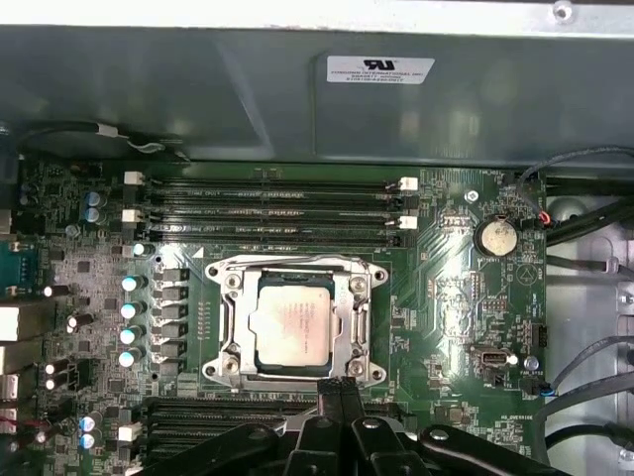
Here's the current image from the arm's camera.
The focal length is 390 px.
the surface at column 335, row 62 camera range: 11 cm.
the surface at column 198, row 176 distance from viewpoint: 22 cm.
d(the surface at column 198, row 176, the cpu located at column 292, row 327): 10 cm.
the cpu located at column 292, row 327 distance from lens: 21 cm.
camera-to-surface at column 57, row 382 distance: 21 cm.
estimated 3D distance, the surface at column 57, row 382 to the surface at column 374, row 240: 19 cm.
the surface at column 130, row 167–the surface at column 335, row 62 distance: 16 cm.
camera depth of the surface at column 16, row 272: 22 cm.
